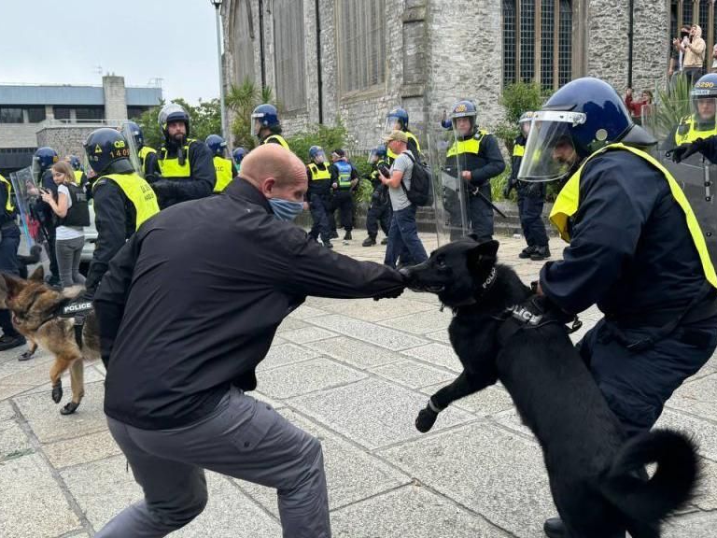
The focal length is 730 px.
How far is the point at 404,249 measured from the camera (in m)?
9.63

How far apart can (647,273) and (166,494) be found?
1804 millimetres

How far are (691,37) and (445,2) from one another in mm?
7299

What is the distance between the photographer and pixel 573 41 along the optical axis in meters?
23.1

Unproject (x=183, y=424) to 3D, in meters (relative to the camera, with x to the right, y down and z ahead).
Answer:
(-0.54, 0.48, 2.23)

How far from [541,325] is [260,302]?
3.25ft

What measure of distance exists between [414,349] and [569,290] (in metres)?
3.79

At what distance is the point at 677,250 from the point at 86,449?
3.50 meters

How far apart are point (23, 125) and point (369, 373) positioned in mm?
75505

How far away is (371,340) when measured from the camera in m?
6.58

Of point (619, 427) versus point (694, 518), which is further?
point (694, 518)

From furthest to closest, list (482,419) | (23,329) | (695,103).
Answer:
(695,103)
(23,329)
(482,419)

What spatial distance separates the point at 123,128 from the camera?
23.3 ft

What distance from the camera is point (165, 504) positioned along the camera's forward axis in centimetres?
249

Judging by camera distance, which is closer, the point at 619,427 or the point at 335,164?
the point at 619,427

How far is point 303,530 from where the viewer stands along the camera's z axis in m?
2.42

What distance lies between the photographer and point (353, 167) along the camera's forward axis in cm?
1653

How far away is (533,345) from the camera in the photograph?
253cm

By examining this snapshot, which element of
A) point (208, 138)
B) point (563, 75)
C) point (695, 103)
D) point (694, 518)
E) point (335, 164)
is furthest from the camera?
point (563, 75)

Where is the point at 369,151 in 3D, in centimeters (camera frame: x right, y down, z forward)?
(35, -381, 2373)

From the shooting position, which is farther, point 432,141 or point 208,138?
point 208,138

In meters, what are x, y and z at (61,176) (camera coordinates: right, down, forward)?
(-3.46, -1.08, 8.44)

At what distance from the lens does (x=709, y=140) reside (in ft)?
16.2
